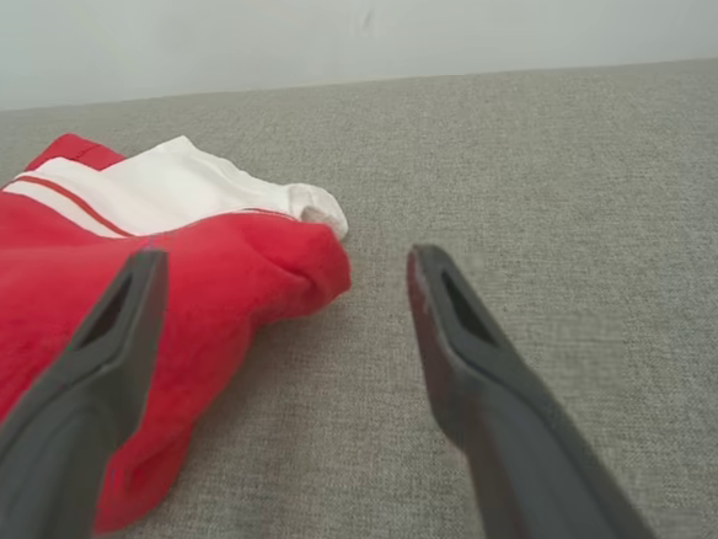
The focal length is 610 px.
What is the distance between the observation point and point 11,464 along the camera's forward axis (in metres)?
0.066

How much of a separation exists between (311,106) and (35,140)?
7.21 inches

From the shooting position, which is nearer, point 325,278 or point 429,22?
point 325,278

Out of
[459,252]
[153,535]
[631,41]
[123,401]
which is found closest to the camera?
[123,401]

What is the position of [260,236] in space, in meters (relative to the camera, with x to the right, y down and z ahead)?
(-0.031, -0.010, 0.190)

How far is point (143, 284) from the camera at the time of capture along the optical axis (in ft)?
0.320

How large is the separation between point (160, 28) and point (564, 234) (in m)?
0.465

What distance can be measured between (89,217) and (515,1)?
1.352 feet

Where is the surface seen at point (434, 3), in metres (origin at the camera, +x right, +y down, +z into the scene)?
(0.065, -0.228, 0.515)

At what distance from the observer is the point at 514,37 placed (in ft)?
1.715

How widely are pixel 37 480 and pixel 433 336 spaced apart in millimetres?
57

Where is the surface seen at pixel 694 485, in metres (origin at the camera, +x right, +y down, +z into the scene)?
(0.087, 0.056, 0.164)

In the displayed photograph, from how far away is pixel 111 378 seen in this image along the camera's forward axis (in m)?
0.082

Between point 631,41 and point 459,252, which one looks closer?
point 459,252

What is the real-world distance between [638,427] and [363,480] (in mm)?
79

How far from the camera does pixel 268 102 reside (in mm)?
385

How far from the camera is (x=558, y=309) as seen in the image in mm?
213

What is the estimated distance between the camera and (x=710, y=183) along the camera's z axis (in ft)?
0.843

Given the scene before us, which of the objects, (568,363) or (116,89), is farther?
(116,89)

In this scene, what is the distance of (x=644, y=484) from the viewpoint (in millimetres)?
165

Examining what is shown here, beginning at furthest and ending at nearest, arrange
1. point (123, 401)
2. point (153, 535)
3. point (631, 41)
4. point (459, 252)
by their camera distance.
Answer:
point (631, 41) → point (459, 252) → point (153, 535) → point (123, 401)

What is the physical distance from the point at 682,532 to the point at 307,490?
0.096 meters

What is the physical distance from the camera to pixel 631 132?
0.977 ft
